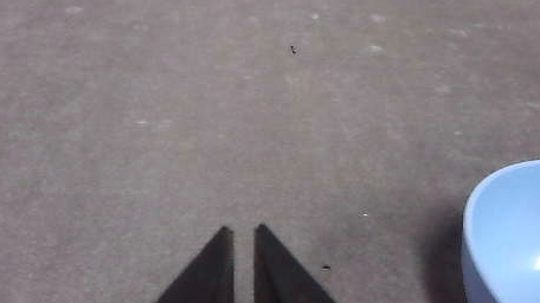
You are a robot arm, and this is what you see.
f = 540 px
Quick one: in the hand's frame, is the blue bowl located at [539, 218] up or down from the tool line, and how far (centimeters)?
The up/down move of the end effector in its own frame that lines it up with the blue bowl located at [539, 218] is 7.1 cm down.
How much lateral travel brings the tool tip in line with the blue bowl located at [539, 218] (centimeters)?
The off-center distance of the blue bowl located at [539, 218] from the gripper centerline is 14.5 cm right.
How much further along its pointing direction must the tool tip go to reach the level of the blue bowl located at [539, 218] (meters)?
The forward distance from the fingertips along the tool axis to the blue bowl located at [539, 218] is 0.127 m.
